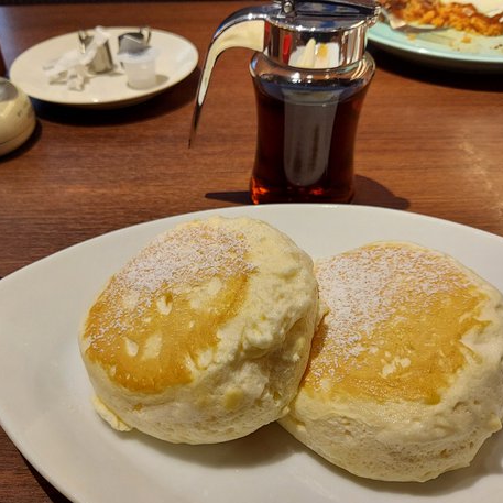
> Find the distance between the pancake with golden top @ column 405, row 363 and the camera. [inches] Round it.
11in
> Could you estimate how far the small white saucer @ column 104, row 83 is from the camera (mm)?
570mm
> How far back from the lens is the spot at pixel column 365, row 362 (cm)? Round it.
29cm
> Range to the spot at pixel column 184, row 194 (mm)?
469mm
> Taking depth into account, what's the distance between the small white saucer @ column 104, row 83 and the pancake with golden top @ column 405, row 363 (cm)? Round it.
39cm
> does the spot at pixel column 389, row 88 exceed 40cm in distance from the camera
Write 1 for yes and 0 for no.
1
